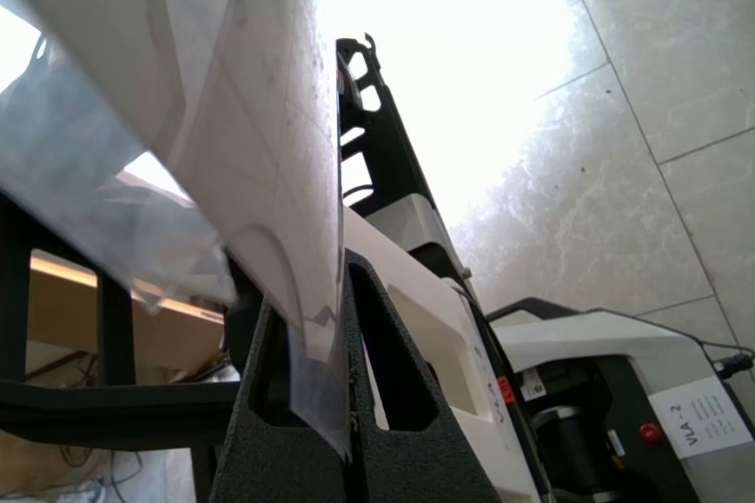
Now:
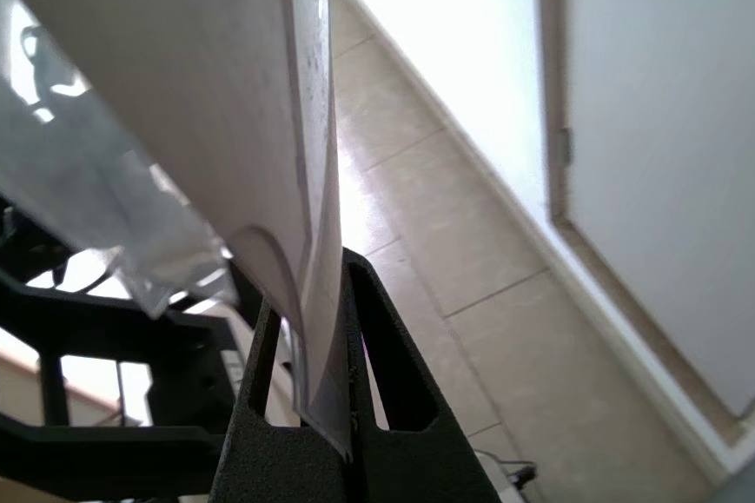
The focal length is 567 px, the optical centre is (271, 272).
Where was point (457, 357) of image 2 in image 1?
[667, 214]
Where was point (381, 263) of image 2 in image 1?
[582, 97]
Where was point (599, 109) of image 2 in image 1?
out of view
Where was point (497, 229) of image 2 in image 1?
out of view
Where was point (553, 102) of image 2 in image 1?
out of view
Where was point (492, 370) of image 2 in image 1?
[713, 232]
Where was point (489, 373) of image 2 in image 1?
[709, 235]
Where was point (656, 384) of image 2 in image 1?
out of view
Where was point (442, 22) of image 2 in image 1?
out of view
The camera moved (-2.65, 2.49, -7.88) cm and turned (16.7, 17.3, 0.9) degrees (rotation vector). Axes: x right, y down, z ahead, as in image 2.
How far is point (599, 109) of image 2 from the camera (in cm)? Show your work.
In image 1: out of view, so can't triangulate
Depth by eye ≈ 85.4 cm
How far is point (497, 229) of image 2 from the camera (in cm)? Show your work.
In image 1: out of view, so can't triangulate
Depth by eye ≈ 148.4 cm
